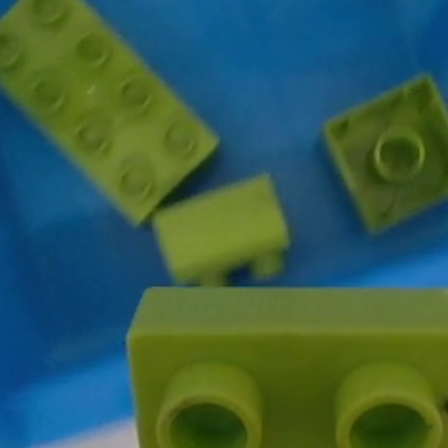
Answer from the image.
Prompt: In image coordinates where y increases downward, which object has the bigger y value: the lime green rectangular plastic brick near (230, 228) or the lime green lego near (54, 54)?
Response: The lime green rectangular plastic brick

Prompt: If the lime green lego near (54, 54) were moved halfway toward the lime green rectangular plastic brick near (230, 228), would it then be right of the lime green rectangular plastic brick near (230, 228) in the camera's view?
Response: No

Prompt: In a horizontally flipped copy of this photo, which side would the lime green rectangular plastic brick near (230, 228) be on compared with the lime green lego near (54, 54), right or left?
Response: Left

